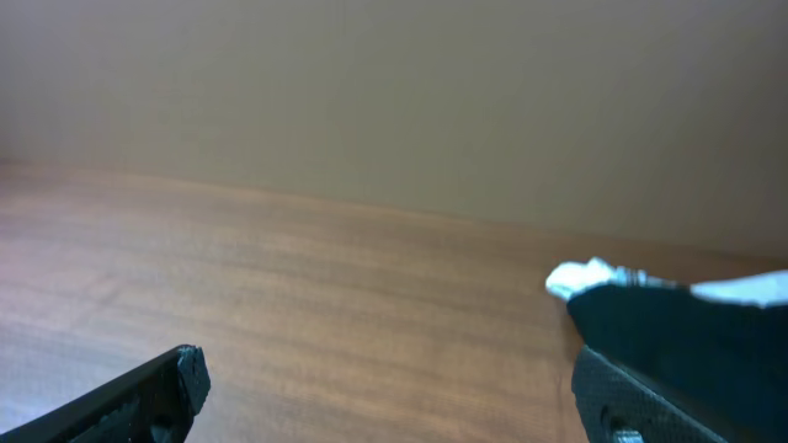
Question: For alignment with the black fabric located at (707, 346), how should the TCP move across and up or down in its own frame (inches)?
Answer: right 10.8, down 6.7

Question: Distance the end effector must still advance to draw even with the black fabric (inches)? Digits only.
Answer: 7.8

